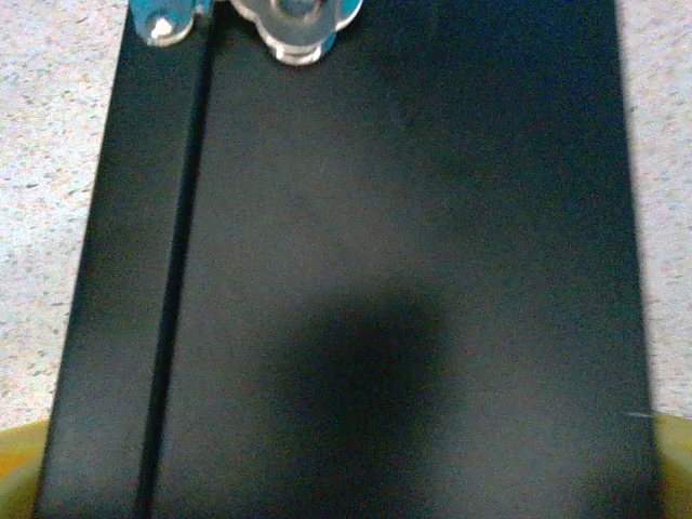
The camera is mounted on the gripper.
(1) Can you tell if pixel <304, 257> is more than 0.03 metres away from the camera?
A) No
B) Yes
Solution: B
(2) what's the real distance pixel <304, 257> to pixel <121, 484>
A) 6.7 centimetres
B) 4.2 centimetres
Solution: B
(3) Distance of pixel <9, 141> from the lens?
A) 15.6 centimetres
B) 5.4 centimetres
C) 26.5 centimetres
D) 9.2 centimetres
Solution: C
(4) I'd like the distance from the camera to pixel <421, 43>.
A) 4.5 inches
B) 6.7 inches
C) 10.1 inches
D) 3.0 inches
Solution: D
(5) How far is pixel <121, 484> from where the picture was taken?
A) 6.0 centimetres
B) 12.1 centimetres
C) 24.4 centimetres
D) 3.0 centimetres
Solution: A
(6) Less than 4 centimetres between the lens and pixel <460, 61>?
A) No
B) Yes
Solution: A
